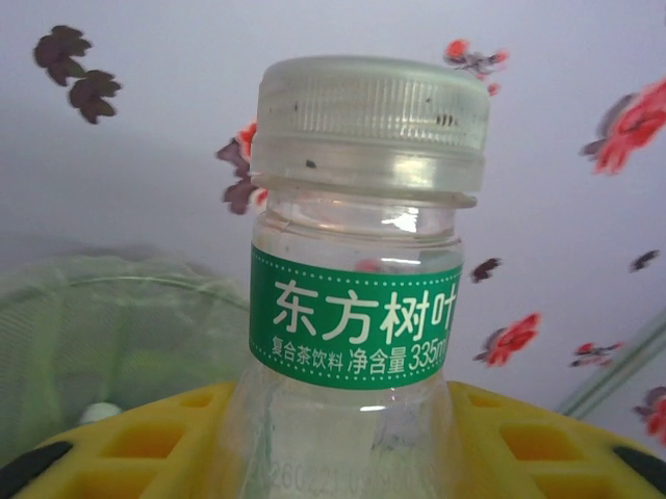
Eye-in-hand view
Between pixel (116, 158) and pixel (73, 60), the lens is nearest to pixel (73, 60).
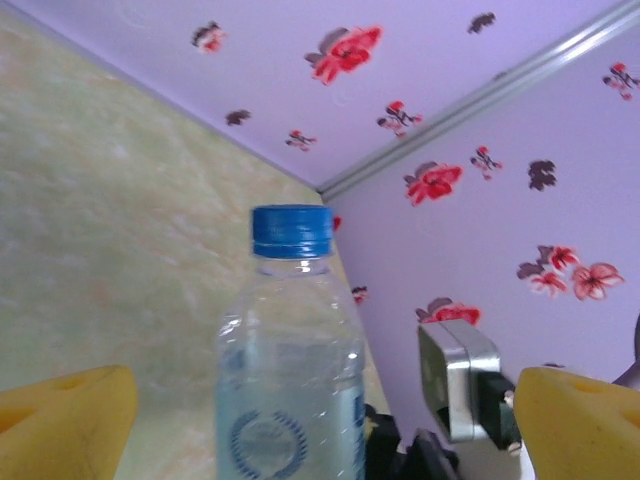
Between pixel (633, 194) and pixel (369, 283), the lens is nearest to pixel (633, 194).
